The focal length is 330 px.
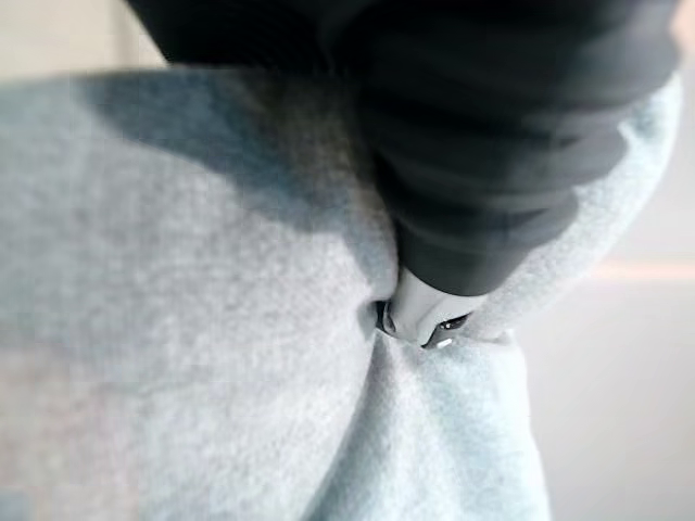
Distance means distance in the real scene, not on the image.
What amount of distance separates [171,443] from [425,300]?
2.44 inches

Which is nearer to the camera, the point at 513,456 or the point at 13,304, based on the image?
the point at 13,304

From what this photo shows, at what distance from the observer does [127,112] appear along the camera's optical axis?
0.064m

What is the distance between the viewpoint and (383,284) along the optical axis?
8.0cm

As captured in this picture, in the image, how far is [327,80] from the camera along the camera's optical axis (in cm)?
6.9

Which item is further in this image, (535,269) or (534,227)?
(535,269)

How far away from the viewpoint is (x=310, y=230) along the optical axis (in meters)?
0.074

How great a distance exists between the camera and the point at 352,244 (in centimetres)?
7.7

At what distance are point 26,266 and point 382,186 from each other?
7.4 centimetres

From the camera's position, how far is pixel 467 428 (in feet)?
0.351

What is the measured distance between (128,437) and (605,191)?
11.9 cm

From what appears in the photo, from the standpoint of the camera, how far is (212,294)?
6.7 centimetres

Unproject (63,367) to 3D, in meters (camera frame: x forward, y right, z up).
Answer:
(0.066, -0.059, -0.020)

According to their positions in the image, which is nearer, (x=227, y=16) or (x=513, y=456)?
(x=227, y=16)

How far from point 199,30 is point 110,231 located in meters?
0.044

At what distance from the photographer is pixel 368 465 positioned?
0.293 ft

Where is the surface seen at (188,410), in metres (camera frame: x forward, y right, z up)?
(0.068, -0.034, -0.029)

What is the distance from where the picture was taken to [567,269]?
0.294 ft

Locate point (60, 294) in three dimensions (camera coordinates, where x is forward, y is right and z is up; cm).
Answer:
(6.7, -6.1, -0.5)

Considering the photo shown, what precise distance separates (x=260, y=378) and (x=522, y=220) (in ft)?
0.211

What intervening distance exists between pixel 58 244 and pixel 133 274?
1.6 centimetres
